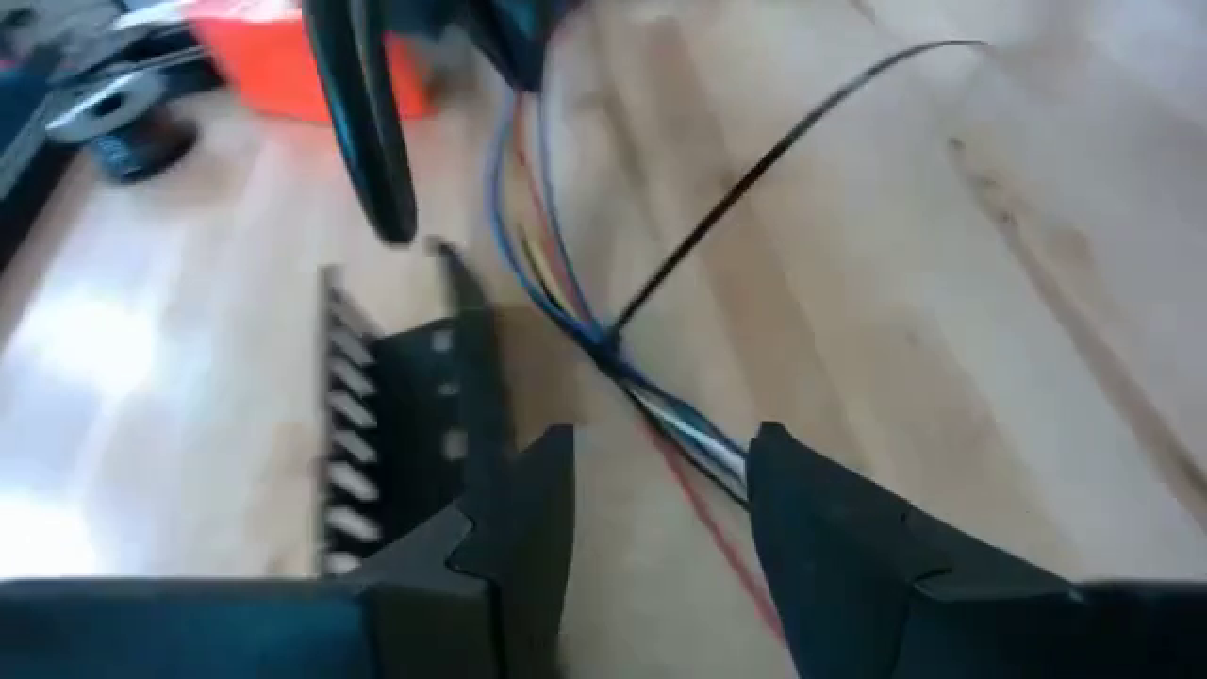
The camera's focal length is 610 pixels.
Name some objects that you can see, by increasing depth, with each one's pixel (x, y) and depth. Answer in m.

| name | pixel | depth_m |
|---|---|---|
| colored wire bundle | [538, 257] | 0.272 |
| orange box | [263, 48] | 0.339 |

